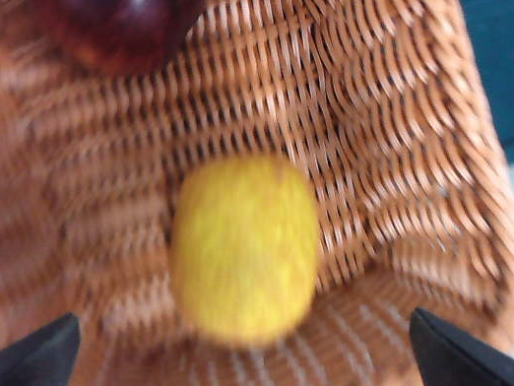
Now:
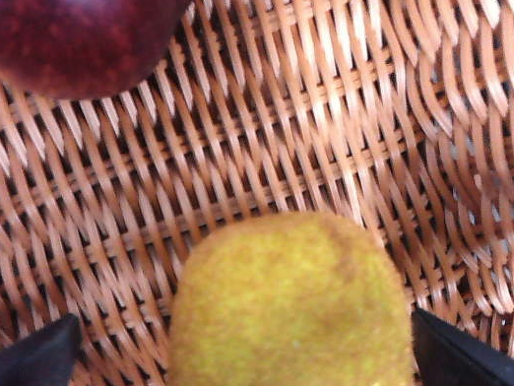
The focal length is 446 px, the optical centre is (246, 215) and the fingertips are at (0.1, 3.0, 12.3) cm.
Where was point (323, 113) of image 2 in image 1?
[272, 101]
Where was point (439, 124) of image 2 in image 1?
[346, 112]
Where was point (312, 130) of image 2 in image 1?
[265, 112]
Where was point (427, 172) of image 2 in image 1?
[340, 145]
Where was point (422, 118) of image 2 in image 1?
[336, 108]
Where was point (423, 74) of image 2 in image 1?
[335, 79]
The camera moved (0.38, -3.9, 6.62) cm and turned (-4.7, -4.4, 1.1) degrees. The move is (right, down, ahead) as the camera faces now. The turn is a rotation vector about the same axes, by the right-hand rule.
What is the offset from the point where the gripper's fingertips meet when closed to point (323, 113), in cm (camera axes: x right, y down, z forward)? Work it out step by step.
In image 1: (272, 101)
Lens distortion: small
Without the rotation = (272, 101) rotated by (4.7, 4.4, -1.1) degrees = (305, 59)
Disparity in y = 59 - 113 = -54 px
Pixels from centre = 59 - 215 = -156 px
Depth = (focal length × move down - pixels from centre × move ahead) / disparity = (446 × (-3.9) - (-156) × 6.62) / (-54) = (-1739.4 - (-1032.72)) / (-54) = -706.68 / (-54) = 13.1 cm
Right of the camera = (x - centre x) × depth / focal length = (323 - 246) × 13.1 / 446 = 2.3 cm
Down from the camera = (y - centre y) × depth / focal length = (113 - 215) × 13.1 / 446 = -3.0 cm
Offset = (right, down, depth) - fingertips = (2.3, -3.0, 13.1) - (0.1, 3.0, 12.3) = (2.2, -6.0, 0.8) cm
Is that point where the fingertips would close? no
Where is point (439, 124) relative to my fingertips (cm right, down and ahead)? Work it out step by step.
In image 1: (346, 112)
Lens distortion: small
Without the rotation = (346, 112) rotated by (4.7, 4.4, -1.1) degrees = (383, 68)
Disparity in x = 383 - 439 = -56 px
Pixels from centre = 383 - 246 = 137 px
Depth = (focal length × move right - pixels from centre × move ahead) / disparity = (446 × 0.38 - 137 × 6.62) / (-56) = (169.48 - 906.94) / (-56) = -737.46 / (-56) = 13.2 cm
Right of the camera = (x - centre x) × depth / focal length = (439 - 246) × 13.2 / 446 = 5.7 cm
Down from the camera = (y - centre y) × depth / focal length = (124 - 215) × 13.2 / 446 = -2.7 cm
Offset = (right, down, depth) - fingertips = (5.7, -2.7, 13.2) - (0.1, 3.0, 12.3) = (5.6, -5.7, 0.9) cm
Is that point where the fingertips would close? no
